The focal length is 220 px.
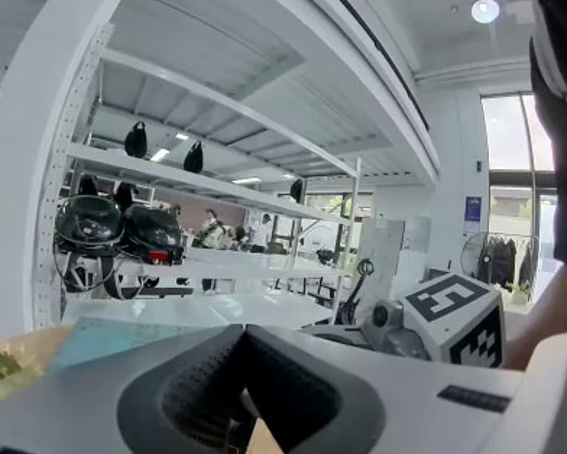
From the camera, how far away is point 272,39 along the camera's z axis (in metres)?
1.51

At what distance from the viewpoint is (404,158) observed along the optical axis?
3083 mm

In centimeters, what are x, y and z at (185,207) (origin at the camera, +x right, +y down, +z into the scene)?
(-217.4, -43.2, 455.8)

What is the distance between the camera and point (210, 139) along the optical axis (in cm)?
145.6

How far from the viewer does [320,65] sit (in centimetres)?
153.8

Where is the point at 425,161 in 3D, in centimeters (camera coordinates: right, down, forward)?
(232.9, -101.6, 327.4)

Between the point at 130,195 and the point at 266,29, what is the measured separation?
1.68 metres

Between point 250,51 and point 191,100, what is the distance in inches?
48.07

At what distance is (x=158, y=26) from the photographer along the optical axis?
4.093ft

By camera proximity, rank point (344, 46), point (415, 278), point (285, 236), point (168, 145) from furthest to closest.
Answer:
point (285, 236)
point (415, 278)
point (168, 145)
point (344, 46)

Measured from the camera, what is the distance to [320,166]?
181.1 centimetres

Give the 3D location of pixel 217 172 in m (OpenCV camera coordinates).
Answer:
(-1.517, -1.279, 4.856)

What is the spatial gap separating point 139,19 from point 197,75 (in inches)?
34.98

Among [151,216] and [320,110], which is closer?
[151,216]

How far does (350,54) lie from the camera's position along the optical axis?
4.982ft

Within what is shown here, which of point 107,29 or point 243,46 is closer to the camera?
point 107,29

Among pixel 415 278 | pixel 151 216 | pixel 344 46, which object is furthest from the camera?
pixel 415 278

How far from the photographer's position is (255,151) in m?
1.66

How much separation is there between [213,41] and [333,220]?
6.143ft

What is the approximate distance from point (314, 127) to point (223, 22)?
6.641 feet

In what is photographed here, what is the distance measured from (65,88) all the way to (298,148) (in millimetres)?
1342

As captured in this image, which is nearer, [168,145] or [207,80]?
[207,80]

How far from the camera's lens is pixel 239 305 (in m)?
1.63
